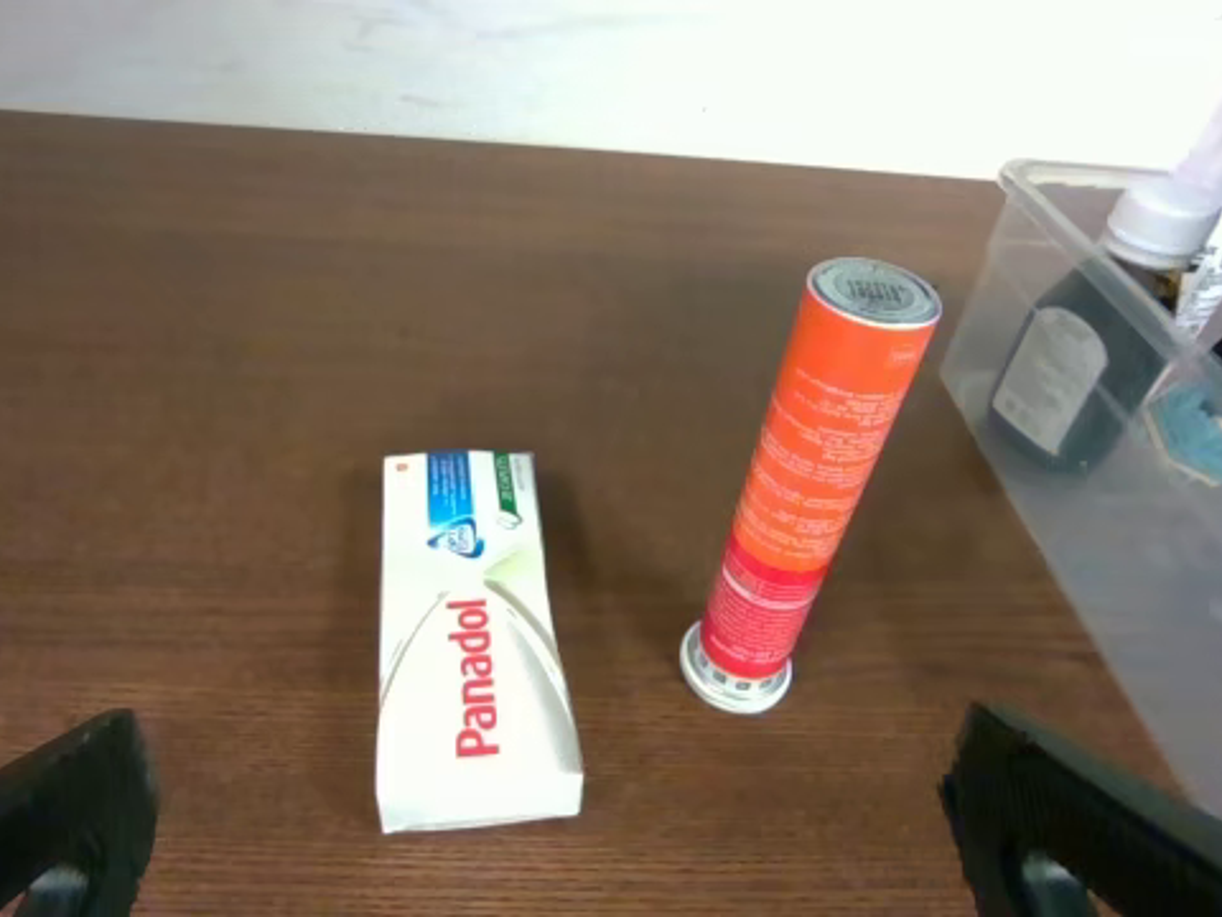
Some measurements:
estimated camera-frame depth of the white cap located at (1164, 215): 32.3 centimetres
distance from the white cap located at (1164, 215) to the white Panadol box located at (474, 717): 32.7 centimetres
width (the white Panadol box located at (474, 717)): 4.7 centimetres
